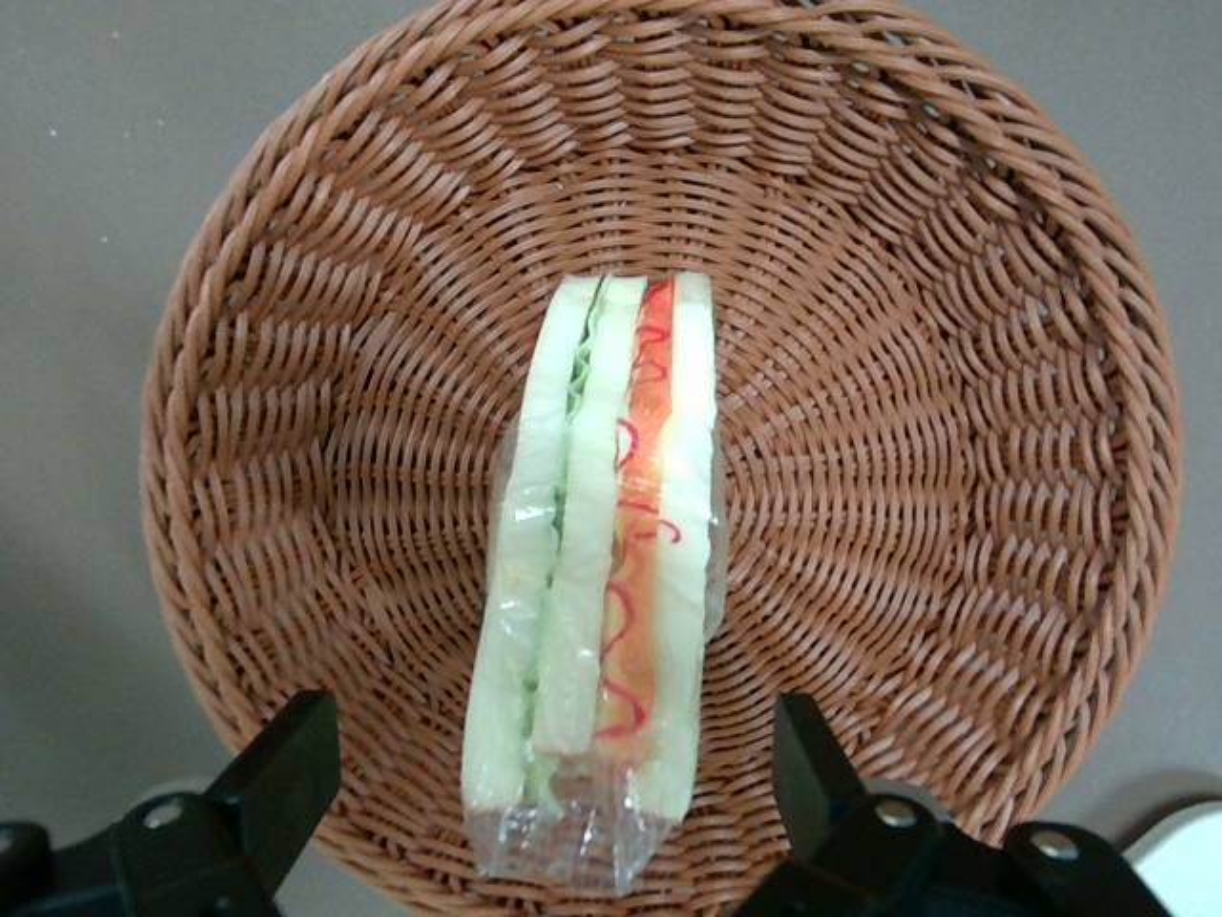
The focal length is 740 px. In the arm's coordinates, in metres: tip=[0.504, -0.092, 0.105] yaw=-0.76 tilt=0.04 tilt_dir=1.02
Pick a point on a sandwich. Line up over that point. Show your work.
Sandwich: at (602, 572)
Spot straight below the gripper: (561, 705)
Offset right in the image ≈ 0.009 m
Offset up in the image ≈ 0.028 m
Image right, in the arm's axes = (cos(yaw), sin(yaw)) = (cos(-0.76), sin(-0.76)) = (0.725, -0.689)
Image up, in the arm's axes = (-sin(yaw), cos(yaw)) = (0.689, 0.725)
Move = offset right × image right + offset up × image up = 0.009 × (0.725, -0.689) + 0.028 × (0.689, 0.725) = (0.026, 0.014) m
Target = tip + move = (0.504, -0.092) + (0.026, 0.014) = (0.530, -0.078) m
Length of the move = √(0.026² + 0.014²) = 0.030 m
Lined up already (within 0.02 m)? 0.030 ≥ 0.02, so no
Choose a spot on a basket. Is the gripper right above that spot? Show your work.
Basket: at (917, 289)
Spot straight below the gripper: (561, 705)
Offset right in the image ≈ 0.111 m
Offset up in the image ≈ 0.099 m
Image right, in the arm's axes = (cos(yaw), sin(yaw)) = (cos(-0.76), sin(-0.76)) = (0.725, -0.689)
Image up, in the arm's axes = (-sin(yaw), cos(yaw)) = (0.689, 0.725)
Move = offset right × image right + offset up × image up = 0.111 × (0.725, -0.689) + 0.099 × (0.689, 0.725) = (0.149, -0.005) m
Target = tip + move = (0.504, -0.092) + (0.149, -0.005) = (0.653, -0.097) m
Length of the move = √(0.149² + (-0.005)²) = 0.149 m
Lined up (within 0.02 m)? 0.149 ≥ 0.02, so no
